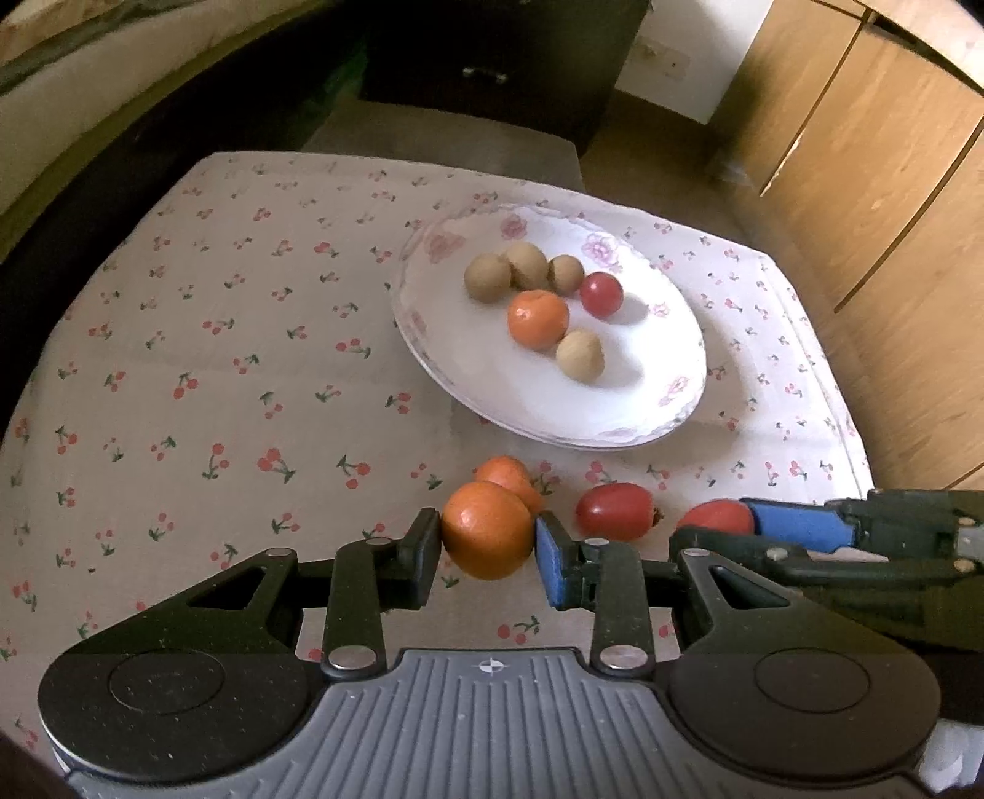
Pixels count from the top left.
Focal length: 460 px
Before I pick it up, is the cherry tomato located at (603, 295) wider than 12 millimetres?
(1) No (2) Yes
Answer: 2
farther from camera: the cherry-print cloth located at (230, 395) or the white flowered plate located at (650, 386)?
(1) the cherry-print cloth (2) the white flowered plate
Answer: 2
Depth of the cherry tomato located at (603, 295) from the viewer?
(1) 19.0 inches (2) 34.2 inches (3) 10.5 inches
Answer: 3
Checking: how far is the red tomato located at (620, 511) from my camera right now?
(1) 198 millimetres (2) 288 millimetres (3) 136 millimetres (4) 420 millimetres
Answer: 1
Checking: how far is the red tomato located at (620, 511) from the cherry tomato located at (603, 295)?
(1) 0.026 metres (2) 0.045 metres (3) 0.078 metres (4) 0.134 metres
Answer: 4
